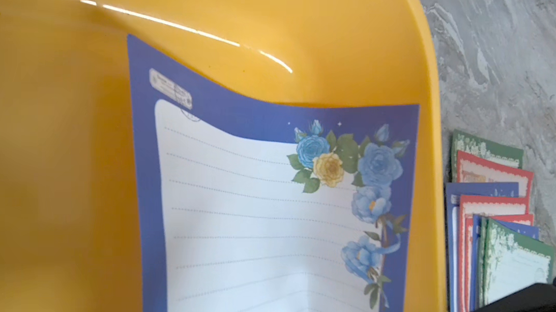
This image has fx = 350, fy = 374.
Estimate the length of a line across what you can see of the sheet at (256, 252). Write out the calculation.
Physical size ≈ 11.5 cm
Edge pixels: (142, 253), (407, 251)
Size in the image = sqrt((407 - 142)^2 + (253 - 251)^2) = 265 px
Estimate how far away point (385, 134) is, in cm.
16.1
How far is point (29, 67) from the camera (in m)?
0.118
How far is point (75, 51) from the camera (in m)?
0.126
